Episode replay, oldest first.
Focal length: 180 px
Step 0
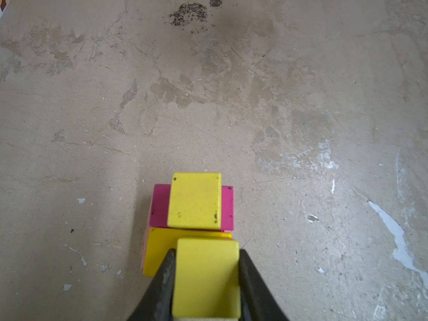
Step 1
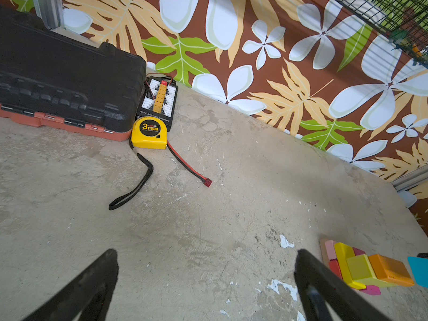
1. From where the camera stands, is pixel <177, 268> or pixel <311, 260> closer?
Pixel <311, 260>, it seems.
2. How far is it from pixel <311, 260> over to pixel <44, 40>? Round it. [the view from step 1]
Roughly 43 centimeters in a straight line.
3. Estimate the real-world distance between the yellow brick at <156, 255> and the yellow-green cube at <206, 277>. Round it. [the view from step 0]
Around 5 centimeters.
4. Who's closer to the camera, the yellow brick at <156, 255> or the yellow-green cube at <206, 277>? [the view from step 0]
It's the yellow-green cube.
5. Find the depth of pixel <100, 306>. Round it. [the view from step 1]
Its depth is about 8 centimeters.
